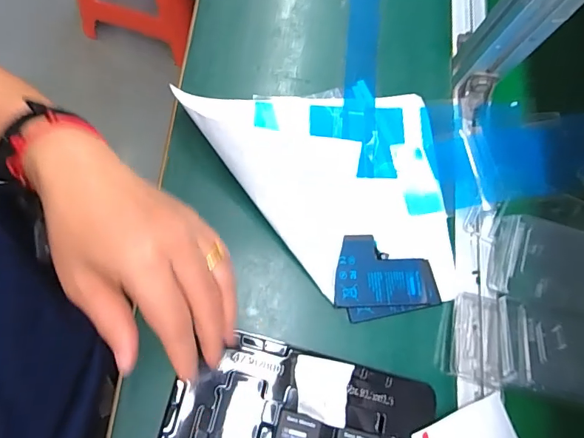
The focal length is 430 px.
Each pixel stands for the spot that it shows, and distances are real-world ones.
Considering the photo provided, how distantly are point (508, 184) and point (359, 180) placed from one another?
143 mm

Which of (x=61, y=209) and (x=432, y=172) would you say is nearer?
(x=61, y=209)

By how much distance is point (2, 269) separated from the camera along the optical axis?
0.249 meters

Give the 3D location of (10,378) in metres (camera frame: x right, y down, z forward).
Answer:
(-0.166, 0.094, 0.243)

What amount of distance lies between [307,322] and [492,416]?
0.175 m

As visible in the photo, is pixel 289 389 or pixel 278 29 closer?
pixel 289 389

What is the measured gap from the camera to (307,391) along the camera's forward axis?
37.4 centimetres

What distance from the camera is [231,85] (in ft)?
1.443

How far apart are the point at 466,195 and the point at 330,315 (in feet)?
0.582

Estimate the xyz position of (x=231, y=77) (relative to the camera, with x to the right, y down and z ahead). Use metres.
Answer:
(-0.065, -0.151, 0.442)

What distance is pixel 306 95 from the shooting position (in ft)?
1.489

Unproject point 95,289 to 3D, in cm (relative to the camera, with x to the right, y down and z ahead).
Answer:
(-10.8, 3.9, 22.8)

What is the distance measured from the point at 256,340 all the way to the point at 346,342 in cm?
8.1

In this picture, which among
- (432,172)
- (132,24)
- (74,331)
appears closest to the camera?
(74,331)

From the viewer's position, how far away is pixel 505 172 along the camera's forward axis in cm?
43.4

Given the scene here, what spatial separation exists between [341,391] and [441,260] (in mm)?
153

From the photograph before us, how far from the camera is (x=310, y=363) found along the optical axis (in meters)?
0.377

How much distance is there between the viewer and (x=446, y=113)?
1.488 ft

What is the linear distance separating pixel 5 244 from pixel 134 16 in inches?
41.21

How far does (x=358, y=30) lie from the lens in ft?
1.570

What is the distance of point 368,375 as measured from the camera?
381mm

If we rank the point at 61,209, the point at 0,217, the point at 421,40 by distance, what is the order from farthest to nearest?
the point at 421,40 → the point at 0,217 → the point at 61,209

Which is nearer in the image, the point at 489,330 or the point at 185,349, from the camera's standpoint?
the point at 185,349
